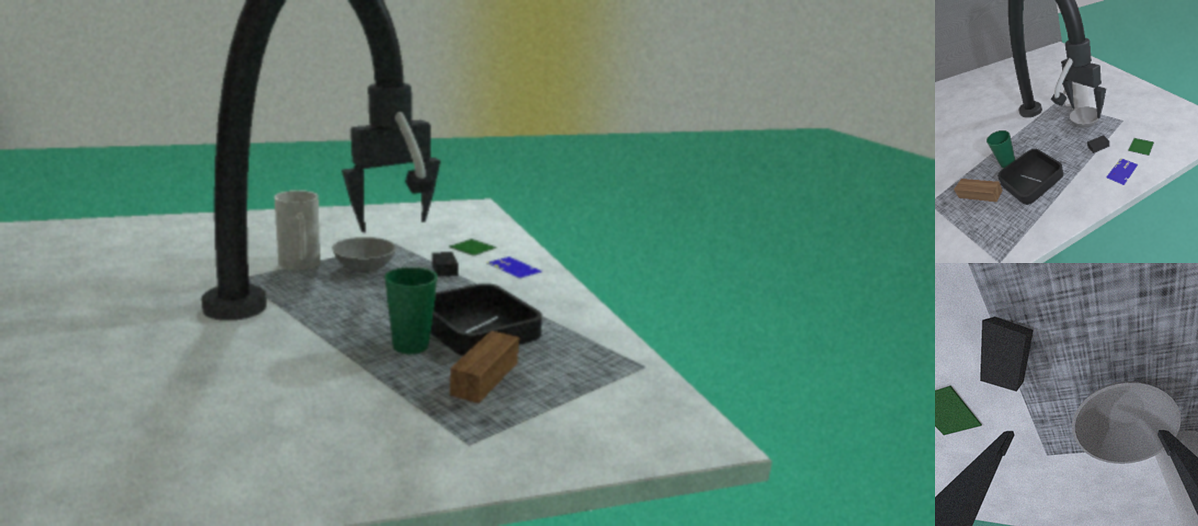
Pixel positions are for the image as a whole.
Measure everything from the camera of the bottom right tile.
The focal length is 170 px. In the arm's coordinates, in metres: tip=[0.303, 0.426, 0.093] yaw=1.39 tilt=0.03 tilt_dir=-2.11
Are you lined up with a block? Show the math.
Block: pixel (1004, 353)
Spot straight below the gripper: (1086, 400)
Error right in the image ≈ -0.071 m
Error up in the image ≈ 0.040 m
Image right, in the arm's axes = (cos(yaw), sin(yaw)) = (cos(1.39), sin(1.39)) = (0.180, 0.984)
Image up, in the arm's axes = (-sin(yaw), cos(yaw)) = (-0.984, 0.180)
Move = error right × image right + error up × image up = -0.071 × (0.180, 0.984) + 0.040 × (-0.984, 0.180) = (-0.052, -0.063) m
New position = tip + move = (0.303, 0.426) + (-0.052, -0.063) = (0.251, 0.363) m
Distance to move = √((-0.052)² + (-0.063)²) = 0.082 m
Lined up (within 0.02 m)? 0.082 ≥ 0.02, so no
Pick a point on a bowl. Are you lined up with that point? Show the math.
Bowl: pixel (1125, 422)
Spot straight below the gripper: (1086, 400)
Error right in the image ≈ 0.046 m
Error up in the image ≈ -0.052 m
Image right, in the arm's axes = (cos(yaw), sin(yaw)) = (cos(1.39), sin(1.39)) = (0.180, 0.984)
Image up, in the arm's axes = (-sin(yaw), cos(yaw)) = (-0.984, 0.180)
Move = error right × image right + error up × image up = 0.046 × (0.180, 0.984) + (-0.052) × (-0.984, 0.180) = (0.059, 0.036) m
New position = tip + move = (0.303, 0.426) + (0.059, 0.036) = (0.362, 0.462) m
Distance to move = √(0.059² + 0.036²) = 0.069 m
Lined up (within 0.02 m)? 0.069 ≥ 0.02, so no
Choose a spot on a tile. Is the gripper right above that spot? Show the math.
Tile: pixel (946, 410)
Spot straight below the gripper: (1086, 400)
Error right in the image ≈ -0.174 m
Error up in the image ≈ -0.038 m
Image right, in the arm's axes = (cos(yaw), sin(yaw)) = (cos(1.39), sin(1.39)) = (0.180, 0.984)
Image up, in the arm's axes = (-sin(yaw), cos(yaw)) = (-0.984, 0.180)
Move = error right × image right + error up × image up = -0.174 × (0.180, 0.984) + (-0.038) × (-0.984, 0.180) = (0.006, -0.178) m
New position = tip + move = (0.303, 0.426) + (0.006, -0.178) = (0.309, 0.248) m
Distance to move = √(0.006² + (-0.178)²) = 0.178 m
Lined up (within 0.02 m)? 0.178 ≥ 0.02, so no
